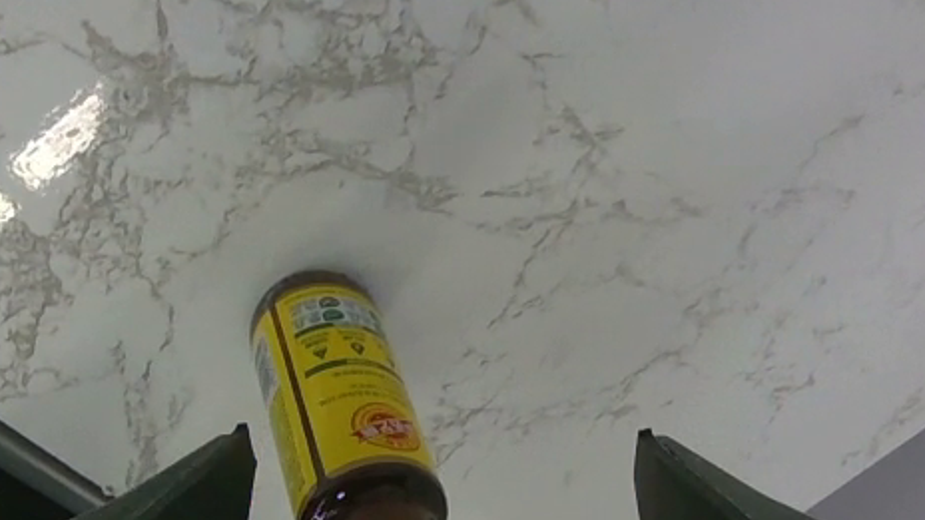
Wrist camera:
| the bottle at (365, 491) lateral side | left |
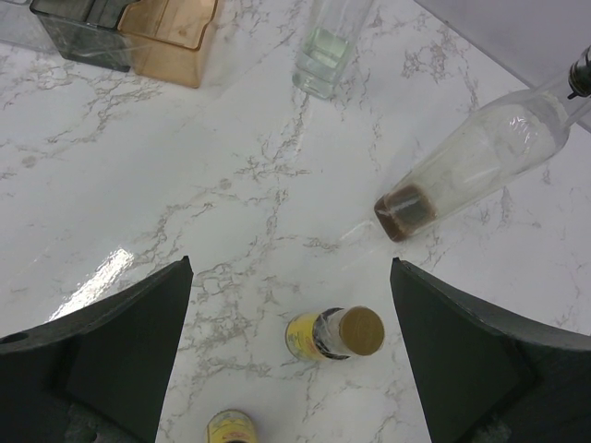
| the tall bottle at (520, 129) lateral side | right |
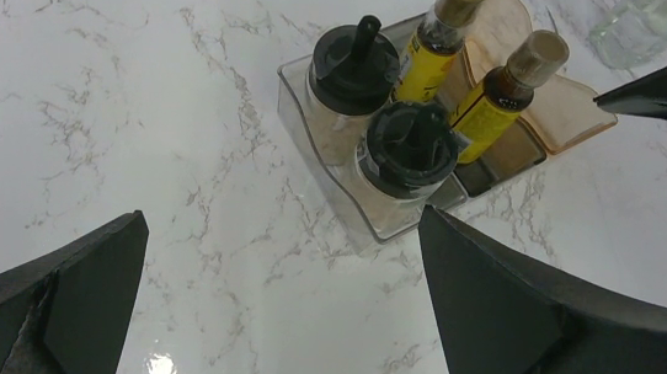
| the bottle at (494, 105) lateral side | right |
